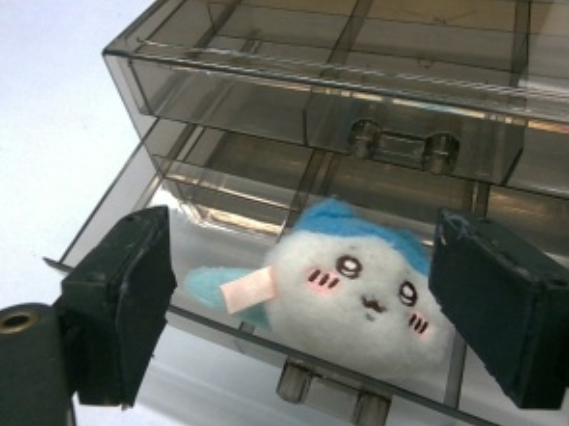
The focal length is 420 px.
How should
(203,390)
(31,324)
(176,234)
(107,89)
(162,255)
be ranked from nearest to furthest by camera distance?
(31,324)
(162,255)
(203,390)
(176,234)
(107,89)

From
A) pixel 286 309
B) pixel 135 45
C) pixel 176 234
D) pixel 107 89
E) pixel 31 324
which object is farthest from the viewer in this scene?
pixel 107 89

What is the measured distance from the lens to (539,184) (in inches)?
5.54

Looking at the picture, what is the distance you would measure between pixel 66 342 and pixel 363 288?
88 mm

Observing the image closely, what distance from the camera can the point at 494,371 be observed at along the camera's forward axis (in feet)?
0.257

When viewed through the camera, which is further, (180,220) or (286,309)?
(180,220)

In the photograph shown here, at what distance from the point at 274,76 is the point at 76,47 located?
11.87 inches

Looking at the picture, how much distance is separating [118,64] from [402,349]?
0.145 metres

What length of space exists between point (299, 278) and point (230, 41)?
14.3 centimetres

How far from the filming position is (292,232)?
0.146m

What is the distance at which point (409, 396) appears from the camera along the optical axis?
0.119m

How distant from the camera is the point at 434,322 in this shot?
0.138 metres

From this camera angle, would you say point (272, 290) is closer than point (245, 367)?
Yes

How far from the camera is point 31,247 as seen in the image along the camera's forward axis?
23.3 centimetres

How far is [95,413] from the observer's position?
17.8 cm

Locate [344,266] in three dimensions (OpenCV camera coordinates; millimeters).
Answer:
(19, 17, 133)

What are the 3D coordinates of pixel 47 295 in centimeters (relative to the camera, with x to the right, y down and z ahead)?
(-12.4, 4.3, 21.3)

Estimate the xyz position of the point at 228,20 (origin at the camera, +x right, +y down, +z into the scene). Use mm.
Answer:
(-30, -102, 219)

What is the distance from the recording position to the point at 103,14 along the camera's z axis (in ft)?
1.286

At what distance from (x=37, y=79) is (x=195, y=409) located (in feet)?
0.982

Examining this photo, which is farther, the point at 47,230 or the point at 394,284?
the point at 47,230

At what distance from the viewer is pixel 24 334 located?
5.9cm

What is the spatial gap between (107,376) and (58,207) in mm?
213
